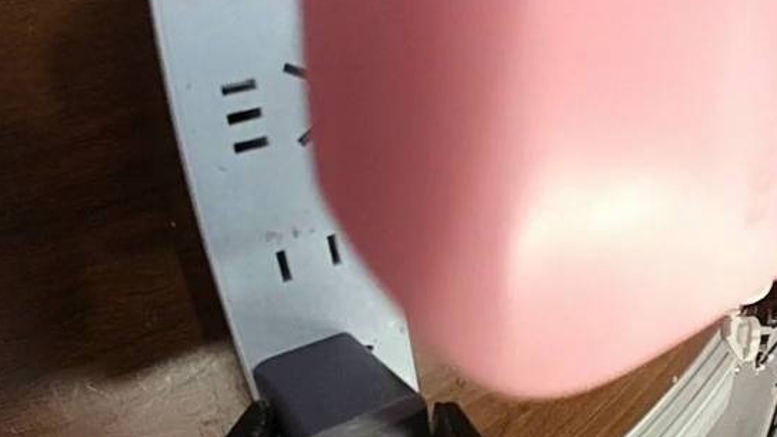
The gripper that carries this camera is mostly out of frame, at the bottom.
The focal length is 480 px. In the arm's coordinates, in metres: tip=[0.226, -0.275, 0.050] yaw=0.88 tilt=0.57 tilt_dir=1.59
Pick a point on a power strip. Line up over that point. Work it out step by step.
Power strip: pixel (293, 282)
Where the gripper would land: (353, 424)
Gap right in the image ~ -0.005 m
Gap up in the image ~ 0.027 m
Image right, in the arm's axes = (cos(yaw), sin(yaw)) = (cos(0.88), sin(0.88)) = (0.637, 0.771)
Image up, in the arm's axes = (-sin(yaw), cos(yaw)) = (-0.771, 0.637)
Move = gap right * image right + gap up * image up = -0.005 * (0.637, 0.771) + 0.027 * (-0.771, 0.637) = (-0.024, 0.013) m
Goal = tip + move = (0.226, -0.275) + (-0.024, 0.013) = (0.202, -0.262) m
Distance to move = sqrt((-0.024)**2 + 0.013**2) = 0.027 m
Lined up before the move (within 0.02 m)? 0.027 >= 0.02, so no
